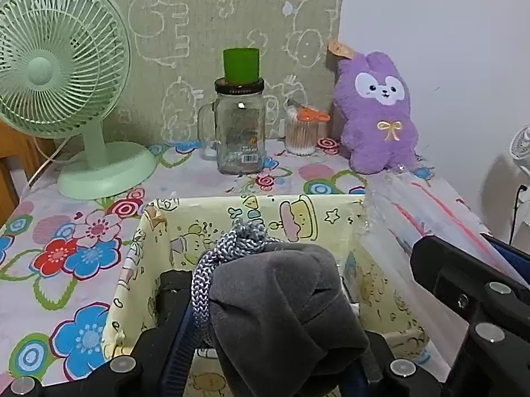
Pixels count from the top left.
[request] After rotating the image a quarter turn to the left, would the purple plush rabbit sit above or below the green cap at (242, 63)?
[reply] above
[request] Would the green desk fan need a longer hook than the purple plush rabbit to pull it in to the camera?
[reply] no
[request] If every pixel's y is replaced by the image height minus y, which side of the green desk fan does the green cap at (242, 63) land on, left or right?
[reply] right
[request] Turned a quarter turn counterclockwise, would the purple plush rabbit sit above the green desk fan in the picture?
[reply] yes
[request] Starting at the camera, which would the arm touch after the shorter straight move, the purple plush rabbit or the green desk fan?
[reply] the green desk fan
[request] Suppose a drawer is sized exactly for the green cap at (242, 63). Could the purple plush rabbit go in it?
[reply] no
